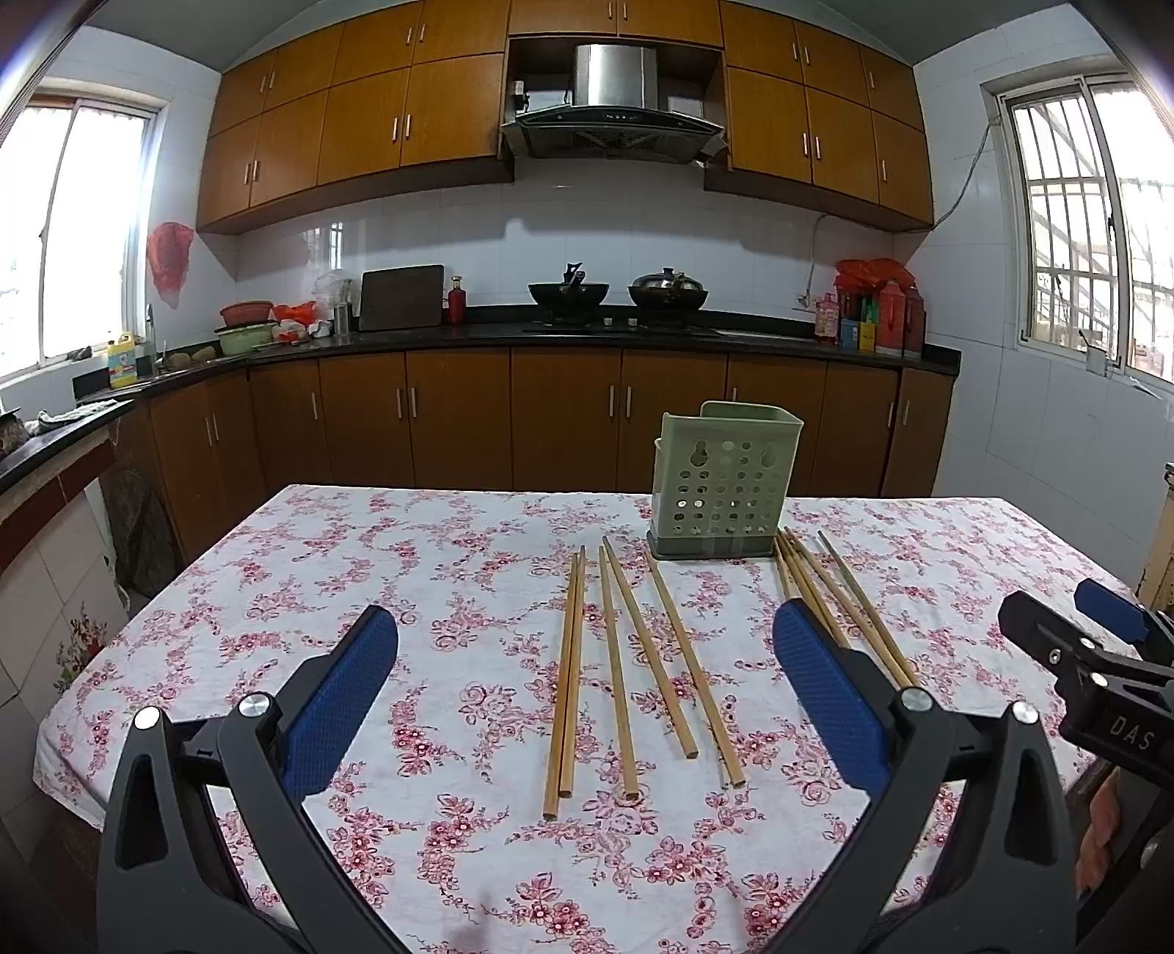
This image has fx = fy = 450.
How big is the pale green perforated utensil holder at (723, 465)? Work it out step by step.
Actual size ~ 15.5 cm
Edge pixels: (718, 558), (732, 402)
Size in pixels = sqrt((732 - 718)**2 + (558 - 402)**2) = 157 px
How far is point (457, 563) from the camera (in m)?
0.412
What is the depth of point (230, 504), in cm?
137.8
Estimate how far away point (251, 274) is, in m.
1.800
